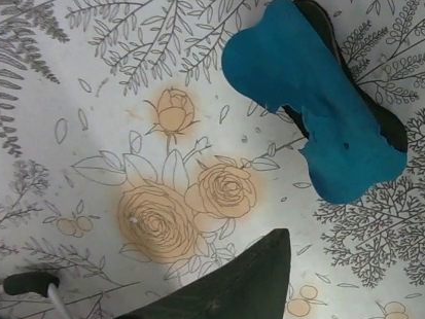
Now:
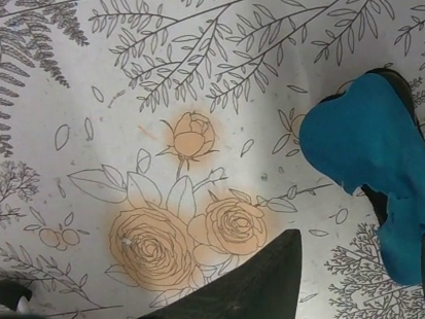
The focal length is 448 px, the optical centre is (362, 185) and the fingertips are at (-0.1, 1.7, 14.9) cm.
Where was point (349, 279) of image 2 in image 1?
[338, 226]
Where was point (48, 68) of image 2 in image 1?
[39, 68]
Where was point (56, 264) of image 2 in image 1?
[76, 251]
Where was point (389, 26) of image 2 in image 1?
out of view
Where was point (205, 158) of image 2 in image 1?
[189, 130]
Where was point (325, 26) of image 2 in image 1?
out of view
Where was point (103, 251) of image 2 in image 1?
[114, 232]
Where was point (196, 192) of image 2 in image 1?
[186, 164]
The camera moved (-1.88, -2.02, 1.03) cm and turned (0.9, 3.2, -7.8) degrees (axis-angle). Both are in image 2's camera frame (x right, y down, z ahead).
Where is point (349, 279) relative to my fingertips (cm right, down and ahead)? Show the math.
Match in image 1: (338, 226)
Lens distortion: small
With the camera's turn undone = (338, 226) rotated by (-0.9, -3.2, 7.8) degrees = (307, 228)
Shift in y = 228 - 279 = -51 px
Pixels from centre = 228 - 185 = 43 px
Depth = (focal length * move down - pixels from centre * move ahead) / shift = (448 * (-2.02) - 43 * 1.03) / (-51) = (-904.96 - 44.29) / (-51) = -949.25 / (-51) = 18.6 cm
Right of the camera = (x - centre x) * depth / focal length = (349 - 362) * 18.6 / 448 = -0.5 cm
Down from the camera = (y - centre y) * depth / focal length = (279 - 185) * 18.6 / 448 = 3.9 cm
From the fingertips = (right, down, depth) - fingertips = (-0.5, 3.9, 18.6) - (-0.1, 1.7, 14.9) = (-0.4, 2.2, 3.7) cm
If I closed now, would that point be between the fingertips? no
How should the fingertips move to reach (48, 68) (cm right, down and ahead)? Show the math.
Match in image 1: (39, 68)
Lens distortion: small
With the camera's turn undone = (39, 68) rotated by (-0.9, -3.2, 7.8) degrees = (21, 25)
Shift in y = 25 - 68 = -43 px
Pixels from centre = 25 - 185 = -160 px
Depth = (focal length * move down - pixels from centre * move ahead) / shift = (448 * (-2.02) - (-160) * 1.03) / (-43) = (-904.96 - (-164.8)) / (-43) = -740.16 / (-43) = 17.2 cm
Right of the camera ≈ -12.2 cm
Down from the camera ≈ -4.6 cm
From the fingertips = (right, down, depth) - fingertips = (-12.2, -4.6, 17.2) - (-0.1, 1.7, 14.9) = (-12.1, -6.3, 2.3) cm
If I closed now, would that point be between the fingertips? no
